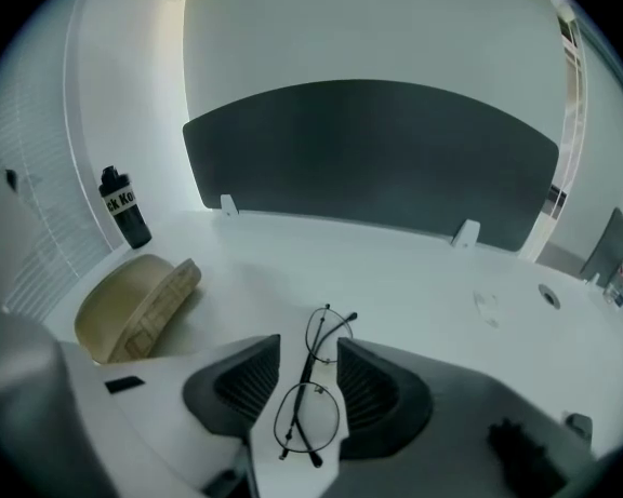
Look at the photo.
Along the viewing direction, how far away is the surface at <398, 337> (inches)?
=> 5.5in
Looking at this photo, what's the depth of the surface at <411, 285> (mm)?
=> 193mm
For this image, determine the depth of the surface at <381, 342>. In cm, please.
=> 13.8cm
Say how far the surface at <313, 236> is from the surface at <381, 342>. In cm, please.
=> 20.7cm
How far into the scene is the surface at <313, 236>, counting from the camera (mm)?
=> 298mm
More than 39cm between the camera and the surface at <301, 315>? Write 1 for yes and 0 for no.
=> 0
